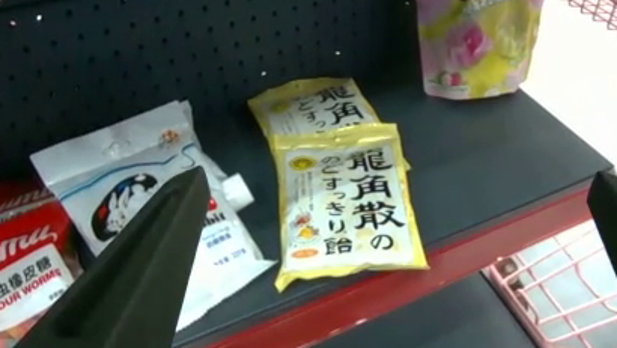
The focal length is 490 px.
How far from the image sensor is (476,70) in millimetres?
571

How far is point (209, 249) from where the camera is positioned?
1.404 feet

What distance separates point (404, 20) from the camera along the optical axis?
0.62m

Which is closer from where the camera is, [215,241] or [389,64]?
[215,241]

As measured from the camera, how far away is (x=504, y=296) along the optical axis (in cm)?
79.9

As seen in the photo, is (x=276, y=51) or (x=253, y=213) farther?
(x=276, y=51)

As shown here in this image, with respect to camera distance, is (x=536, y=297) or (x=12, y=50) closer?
(x=12, y=50)

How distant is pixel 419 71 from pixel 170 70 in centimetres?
30.4

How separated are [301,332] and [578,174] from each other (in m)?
0.33

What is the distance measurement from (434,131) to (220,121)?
0.25 metres

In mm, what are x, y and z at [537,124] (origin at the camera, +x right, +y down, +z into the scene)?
(269, -58, 555)

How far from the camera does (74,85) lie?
1.756ft

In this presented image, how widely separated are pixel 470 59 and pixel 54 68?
1.434 feet

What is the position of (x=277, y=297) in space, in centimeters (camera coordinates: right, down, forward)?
(-2.5, 10.5, 41.6)

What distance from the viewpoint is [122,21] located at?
51.6 centimetres

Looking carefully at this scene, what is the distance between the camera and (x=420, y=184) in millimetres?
501

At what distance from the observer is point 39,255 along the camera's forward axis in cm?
41.6

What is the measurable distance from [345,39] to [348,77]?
0.05 meters

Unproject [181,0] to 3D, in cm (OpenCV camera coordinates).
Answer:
(-12.4, -17.1, 52.2)

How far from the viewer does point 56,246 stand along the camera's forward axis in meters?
0.42

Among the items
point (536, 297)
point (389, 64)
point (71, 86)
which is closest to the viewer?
point (71, 86)

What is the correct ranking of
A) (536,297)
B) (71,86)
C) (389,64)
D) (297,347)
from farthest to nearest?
1. (536,297)
2. (389,64)
3. (71,86)
4. (297,347)

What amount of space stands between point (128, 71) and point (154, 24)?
0.06 m
